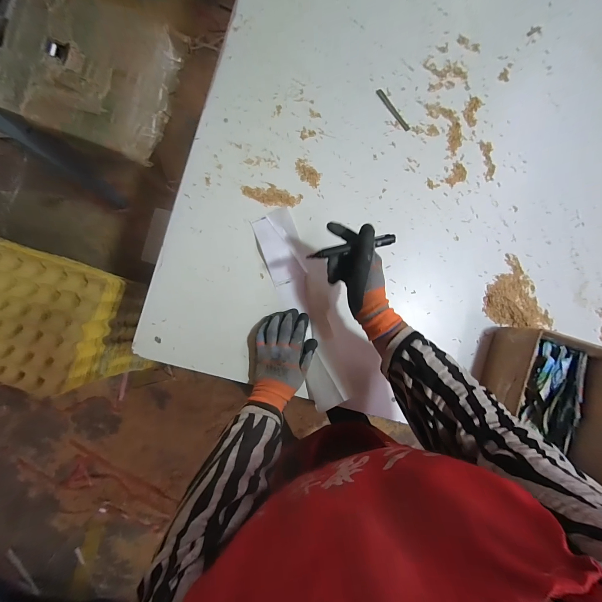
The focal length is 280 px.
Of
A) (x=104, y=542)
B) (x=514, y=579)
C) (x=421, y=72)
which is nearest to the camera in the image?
(x=514, y=579)

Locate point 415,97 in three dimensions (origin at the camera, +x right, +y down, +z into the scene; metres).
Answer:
(0.235, -0.419, 0.568)

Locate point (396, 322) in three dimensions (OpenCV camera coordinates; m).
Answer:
(0.133, 0.031, 0.384)

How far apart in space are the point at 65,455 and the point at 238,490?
4.639ft

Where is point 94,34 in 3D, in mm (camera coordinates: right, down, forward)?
(-511, -661, 685)

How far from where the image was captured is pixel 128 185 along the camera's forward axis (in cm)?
132.3

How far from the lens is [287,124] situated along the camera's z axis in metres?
0.544

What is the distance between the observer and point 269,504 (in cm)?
29.2

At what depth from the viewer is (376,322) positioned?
0.383 meters

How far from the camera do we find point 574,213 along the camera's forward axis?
56.9 centimetres

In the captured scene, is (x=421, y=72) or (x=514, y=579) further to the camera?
(x=421, y=72)

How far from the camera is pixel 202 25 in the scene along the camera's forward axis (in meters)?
1.721

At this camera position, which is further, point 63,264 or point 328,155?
point 63,264

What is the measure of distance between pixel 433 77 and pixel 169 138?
1.236m

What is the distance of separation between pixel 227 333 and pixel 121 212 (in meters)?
1.223

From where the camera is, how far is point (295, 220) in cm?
52.4

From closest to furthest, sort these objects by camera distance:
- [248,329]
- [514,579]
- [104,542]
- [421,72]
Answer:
1. [514,579]
2. [248,329]
3. [421,72]
4. [104,542]

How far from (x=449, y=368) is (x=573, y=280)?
1.459ft

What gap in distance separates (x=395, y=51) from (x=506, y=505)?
769 mm

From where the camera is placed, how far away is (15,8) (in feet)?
2.202

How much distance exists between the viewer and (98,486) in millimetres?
1283

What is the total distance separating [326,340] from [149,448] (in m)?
1.197
